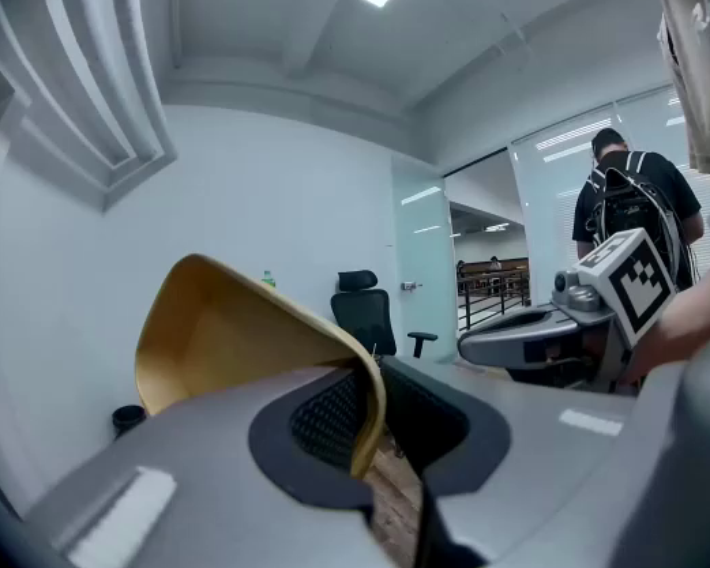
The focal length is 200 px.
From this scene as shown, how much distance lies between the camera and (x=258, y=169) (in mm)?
1361

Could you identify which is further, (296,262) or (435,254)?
(435,254)

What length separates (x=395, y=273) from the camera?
194.3 cm

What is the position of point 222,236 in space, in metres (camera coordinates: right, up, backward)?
(-0.909, 0.304, -1.276)

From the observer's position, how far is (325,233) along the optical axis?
1626mm

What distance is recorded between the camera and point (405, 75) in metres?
1.701

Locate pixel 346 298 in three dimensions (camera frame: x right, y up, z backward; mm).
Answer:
(-62, -112, -1537)

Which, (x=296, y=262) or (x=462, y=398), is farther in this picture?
(x=296, y=262)

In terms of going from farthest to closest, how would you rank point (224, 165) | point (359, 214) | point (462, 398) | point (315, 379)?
point (359, 214)
point (224, 165)
point (315, 379)
point (462, 398)

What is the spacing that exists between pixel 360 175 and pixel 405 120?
1.439 meters

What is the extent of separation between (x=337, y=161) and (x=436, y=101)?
1824 millimetres

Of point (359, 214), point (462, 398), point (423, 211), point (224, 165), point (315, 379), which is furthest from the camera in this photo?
point (423, 211)

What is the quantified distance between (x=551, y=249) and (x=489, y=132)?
1.426 meters

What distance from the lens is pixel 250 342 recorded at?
14.6 centimetres

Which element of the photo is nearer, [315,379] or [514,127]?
[315,379]

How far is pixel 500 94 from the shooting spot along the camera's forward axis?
132.2 cm

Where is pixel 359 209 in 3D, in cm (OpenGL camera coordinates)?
(2.9, 67.6, -177.3)

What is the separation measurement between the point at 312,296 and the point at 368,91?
2.536m

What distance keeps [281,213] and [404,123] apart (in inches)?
85.97

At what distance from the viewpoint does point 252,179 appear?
134.8cm

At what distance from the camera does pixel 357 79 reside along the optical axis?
70.81 inches

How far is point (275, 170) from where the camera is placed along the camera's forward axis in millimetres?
1425

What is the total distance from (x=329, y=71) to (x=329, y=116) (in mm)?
699
